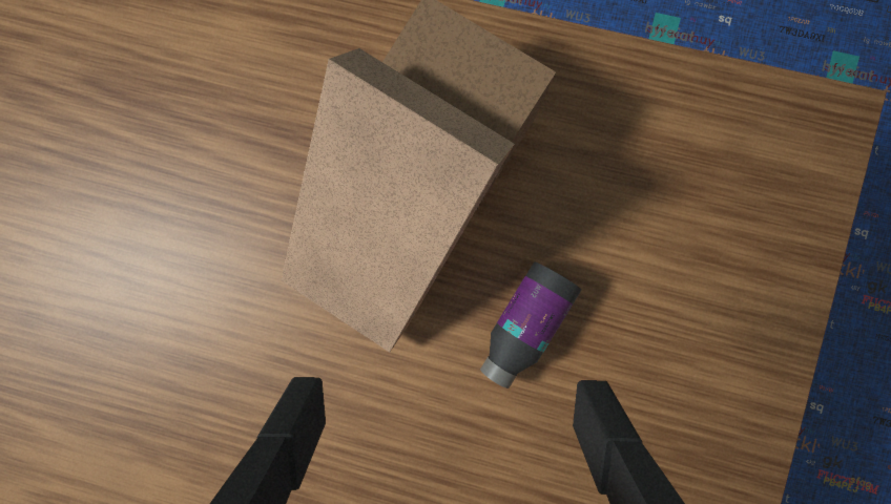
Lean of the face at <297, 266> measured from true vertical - 50 deg
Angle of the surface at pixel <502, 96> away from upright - 90 deg
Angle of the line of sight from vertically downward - 3 deg
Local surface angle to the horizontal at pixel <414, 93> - 50 deg
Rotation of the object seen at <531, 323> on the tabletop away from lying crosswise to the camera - 59 deg
